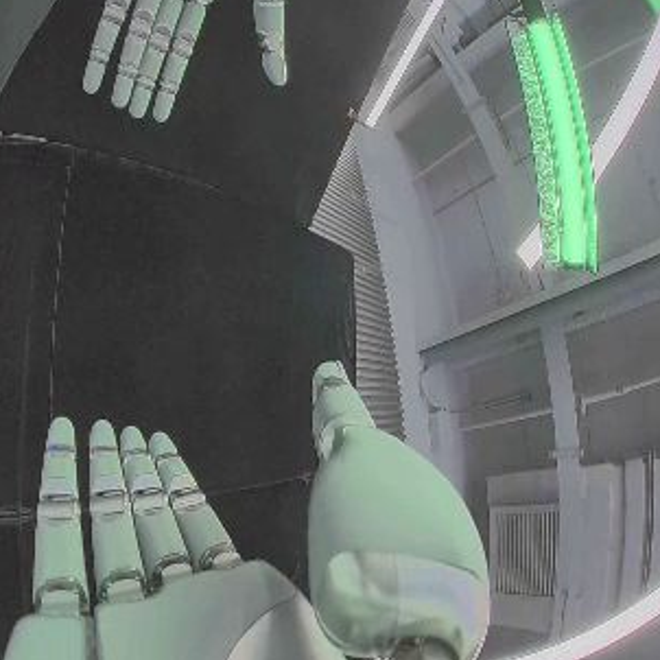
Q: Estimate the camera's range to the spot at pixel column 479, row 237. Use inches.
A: 96.8
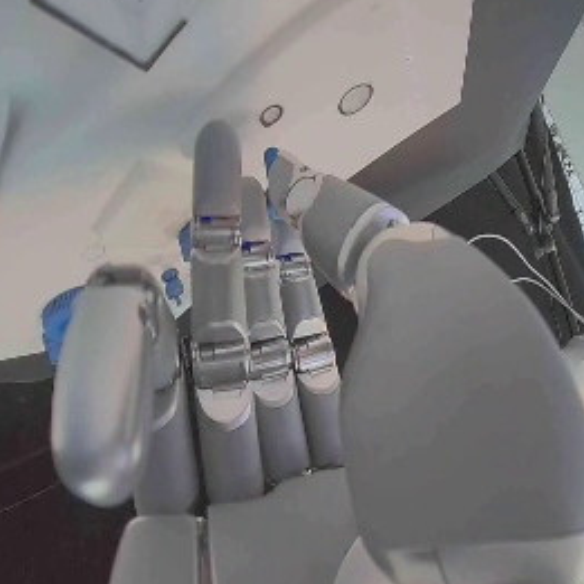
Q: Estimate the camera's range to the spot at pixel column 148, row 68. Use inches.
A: 3.0
